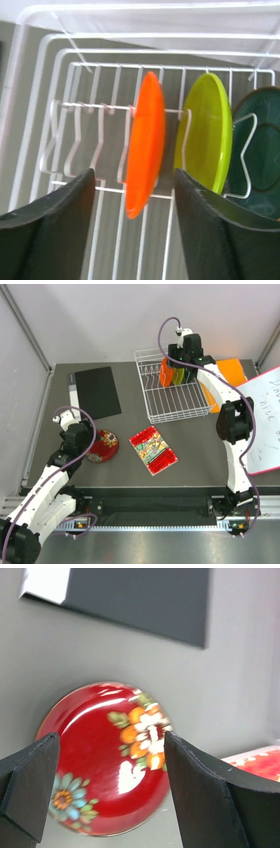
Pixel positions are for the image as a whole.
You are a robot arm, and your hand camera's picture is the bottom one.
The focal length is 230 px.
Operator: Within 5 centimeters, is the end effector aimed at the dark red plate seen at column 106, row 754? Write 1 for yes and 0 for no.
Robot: 0
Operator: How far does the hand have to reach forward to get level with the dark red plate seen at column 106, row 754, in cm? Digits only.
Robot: 3.7
